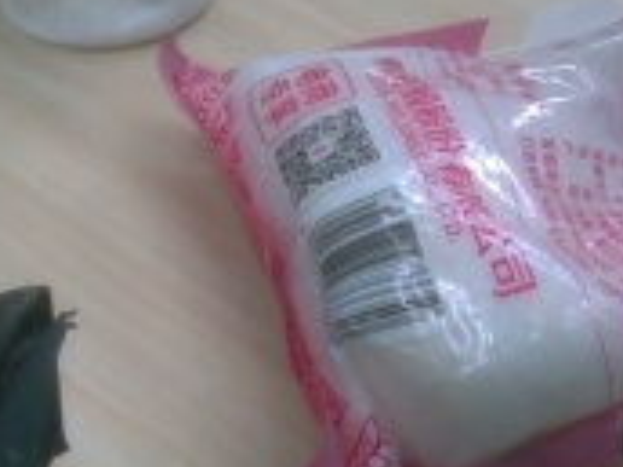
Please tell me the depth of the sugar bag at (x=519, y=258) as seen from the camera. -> ~14.4 cm
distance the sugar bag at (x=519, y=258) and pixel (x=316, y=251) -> ~3.7 cm
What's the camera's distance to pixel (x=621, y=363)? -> ~13.8 cm
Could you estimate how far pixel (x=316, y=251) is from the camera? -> ~15.3 cm
